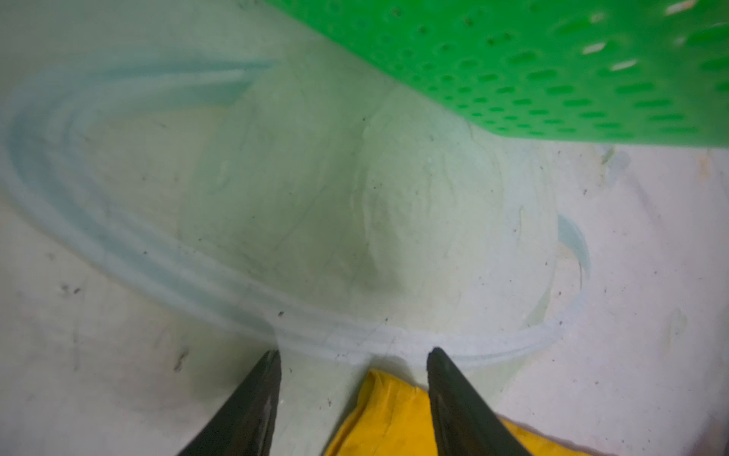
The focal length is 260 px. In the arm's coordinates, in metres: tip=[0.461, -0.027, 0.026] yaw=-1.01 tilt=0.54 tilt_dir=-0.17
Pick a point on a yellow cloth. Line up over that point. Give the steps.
Yellow cloth: at (388, 426)
Where the gripper would land: (340, 347)
Error right in the image ≈ 0.024 m
Error up in the image ≈ -0.040 m
Image right, in the arm's axes = (cos(yaw), sin(yaw)) = (cos(-1.01), sin(-1.01)) = (0.532, -0.847)
Image up, in the arm's axes = (-sin(yaw), cos(yaw)) = (0.847, 0.532)
Move = error right × image right + error up × image up = 0.024 × (0.532, -0.847) + (-0.040) × (0.847, 0.532) = (-0.021, -0.042) m
Goal = tip + move = (0.461, -0.027) + (-0.021, -0.042) = (0.440, -0.069) m
Distance to move = √((-0.021)² + (-0.042)²) = 0.047 m
Lined up before moving (within 0.02 m)? 0.047 ≥ 0.02, so no
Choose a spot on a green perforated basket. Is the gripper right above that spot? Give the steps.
Green perforated basket: at (588, 70)
Where the gripper would land: (340, 347)
Error right in the image ≈ 0.038 m
Error up in the image ≈ 0.085 m
Image right, in the arm's axes = (cos(yaw), sin(yaw)) = (cos(-1.01), sin(-1.01)) = (0.532, -0.847)
Image up, in the arm's axes = (-sin(yaw), cos(yaw)) = (0.847, 0.532)
Move = error right × image right + error up × image up = 0.038 × (0.532, -0.847) + 0.085 × (0.847, 0.532) = (0.092, 0.013) m
Goal = tip + move = (0.461, -0.027) + (0.092, 0.013) = (0.553, -0.014) m
Distance to move = √(0.092² + 0.013²) = 0.093 m
Lined up (within 0.02 m)? 0.093 ≥ 0.02, so no
